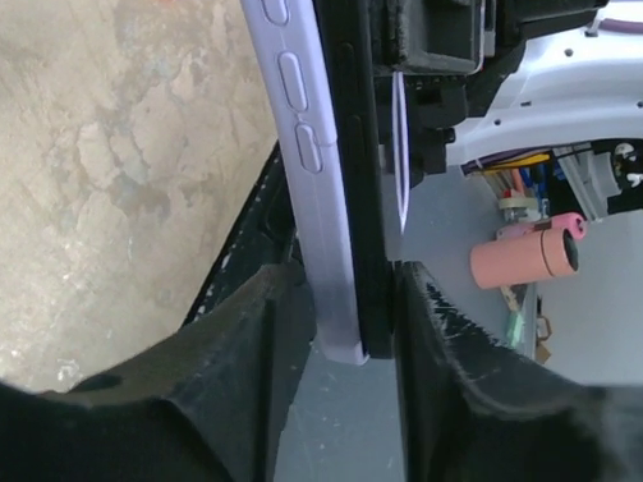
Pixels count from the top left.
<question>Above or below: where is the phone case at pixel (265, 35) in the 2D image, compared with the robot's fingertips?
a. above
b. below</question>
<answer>a</answer>
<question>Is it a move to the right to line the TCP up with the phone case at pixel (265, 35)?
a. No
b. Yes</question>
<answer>a</answer>
